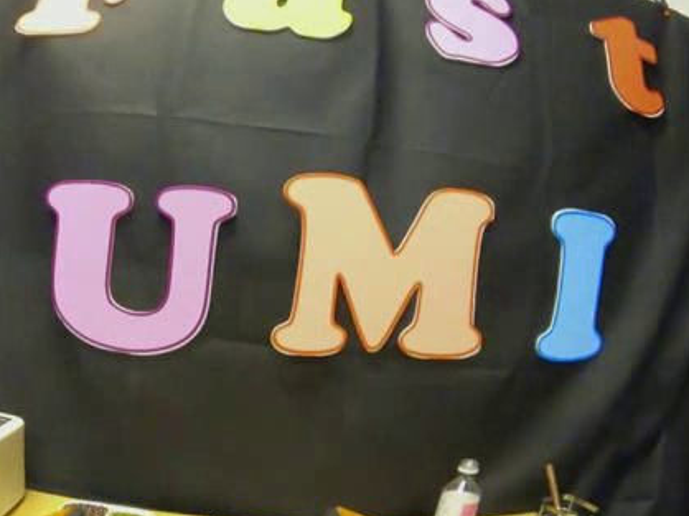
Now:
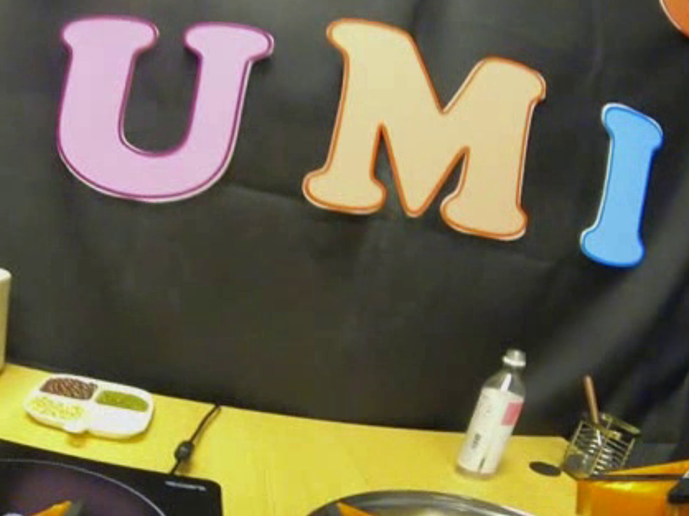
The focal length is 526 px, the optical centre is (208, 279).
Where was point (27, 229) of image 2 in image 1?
[34, 373]
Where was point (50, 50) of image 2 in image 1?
[37, 210]
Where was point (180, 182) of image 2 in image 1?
[164, 337]
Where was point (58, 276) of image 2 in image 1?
[65, 415]
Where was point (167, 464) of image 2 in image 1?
out of view
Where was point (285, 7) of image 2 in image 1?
[246, 160]
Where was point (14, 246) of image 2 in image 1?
[23, 389]
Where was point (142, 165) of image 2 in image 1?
[130, 323]
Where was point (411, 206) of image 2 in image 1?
[370, 343]
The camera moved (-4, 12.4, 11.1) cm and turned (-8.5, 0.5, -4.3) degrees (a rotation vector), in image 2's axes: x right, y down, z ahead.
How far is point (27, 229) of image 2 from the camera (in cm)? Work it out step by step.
Match in image 1: (34, 373)
Lens distortion: too large to triangulate
Estimated depth ≈ 76.7 cm
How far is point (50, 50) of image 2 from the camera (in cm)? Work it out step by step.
Match in image 1: (37, 210)
Lens distortion: too large to triangulate
Estimated depth ≈ 72.2 cm
